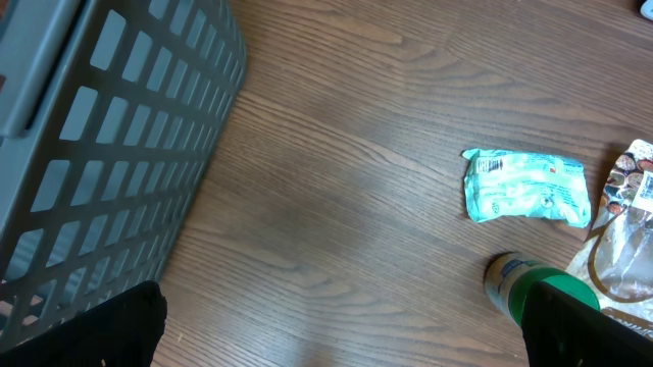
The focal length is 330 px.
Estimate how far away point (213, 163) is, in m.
0.391
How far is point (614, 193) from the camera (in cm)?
33.9
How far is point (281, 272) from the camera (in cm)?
38.9
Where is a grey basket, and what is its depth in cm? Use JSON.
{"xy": [135, 76], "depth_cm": 17.7}
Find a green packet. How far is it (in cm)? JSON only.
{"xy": [520, 182], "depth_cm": 33.9}
